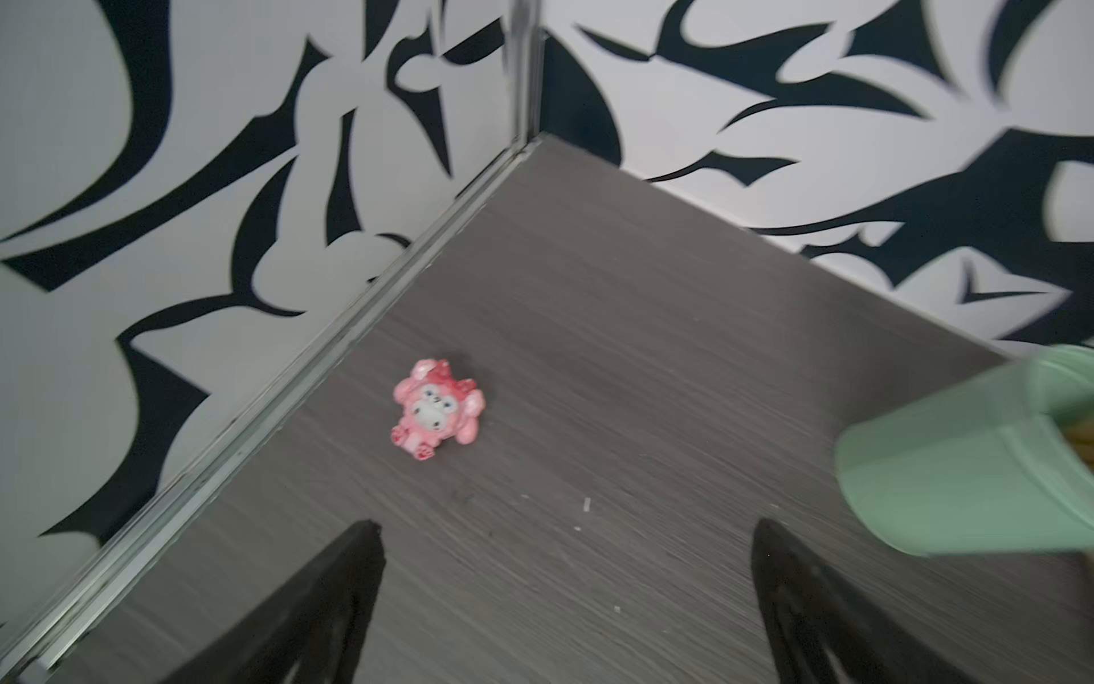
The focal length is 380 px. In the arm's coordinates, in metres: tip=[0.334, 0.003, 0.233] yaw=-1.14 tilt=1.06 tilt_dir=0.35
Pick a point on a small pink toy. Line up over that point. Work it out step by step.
Small pink toy: pixel (436, 410)
Going straight down, the gripper lands at: (514, 582)
Gap right in the image ≈ -0.068 m
Gap up in the image ≈ 0.106 m
Image right, in the arm's axes = (cos(yaw), sin(yaw)) = (cos(-1.14), sin(-1.14)) = (0.418, -0.909)
Image up, in the arm's axes = (-sin(yaw), cos(yaw)) = (0.909, 0.418)
Move = gap right × image right + gap up × image up = -0.068 × (0.418, -0.909) + 0.106 × (0.909, 0.418) = (0.068, 0.106) m
New position = tip + move = (0.334, 0.003) + (0.068, 0.106) = (0.402, 0.109) m
Distance to move = √(0.068² + 0.106²) = 0.126 m
Already lined up (within 0.02 m)? 0.126 ≥ 0.02, so no
